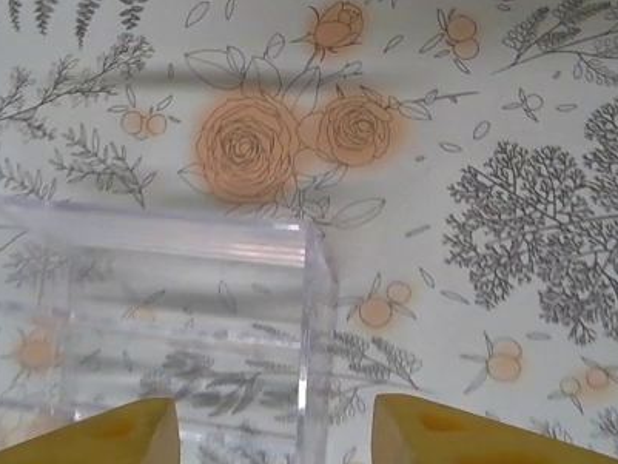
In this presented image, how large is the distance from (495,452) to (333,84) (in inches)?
6.73

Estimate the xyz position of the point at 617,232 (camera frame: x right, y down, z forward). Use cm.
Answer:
(10.5, 0.0, 21.3)

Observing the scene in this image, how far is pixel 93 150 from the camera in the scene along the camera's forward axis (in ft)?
0.778

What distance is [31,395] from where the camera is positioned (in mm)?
243

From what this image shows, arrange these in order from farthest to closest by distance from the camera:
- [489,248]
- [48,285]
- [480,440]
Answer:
1. [48,285]
2. [489,248]
3. [480,440]

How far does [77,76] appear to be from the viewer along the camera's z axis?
0.779 feet

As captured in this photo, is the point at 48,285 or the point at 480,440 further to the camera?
the point at 48,285

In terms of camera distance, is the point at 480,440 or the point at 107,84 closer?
the point at 480,440

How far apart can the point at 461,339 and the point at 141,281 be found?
123 mm

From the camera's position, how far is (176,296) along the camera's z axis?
0.234m

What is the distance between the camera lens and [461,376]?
0.724ft

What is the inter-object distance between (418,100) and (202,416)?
0.473 feet

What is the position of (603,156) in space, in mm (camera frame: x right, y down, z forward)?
(101, -26, 213)

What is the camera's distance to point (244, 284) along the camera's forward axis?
230 millimetres

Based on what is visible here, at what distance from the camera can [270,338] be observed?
9.03 inches

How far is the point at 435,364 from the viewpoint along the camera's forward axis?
22.2 cm

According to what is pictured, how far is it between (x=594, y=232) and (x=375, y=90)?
0.091m

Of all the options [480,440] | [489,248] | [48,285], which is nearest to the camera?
[480,440]

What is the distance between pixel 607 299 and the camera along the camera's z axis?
21.4 centimetres

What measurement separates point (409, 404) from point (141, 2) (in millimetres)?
203

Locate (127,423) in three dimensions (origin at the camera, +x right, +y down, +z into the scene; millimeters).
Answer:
(-24, 26, 81)

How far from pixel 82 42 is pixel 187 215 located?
0.084 m
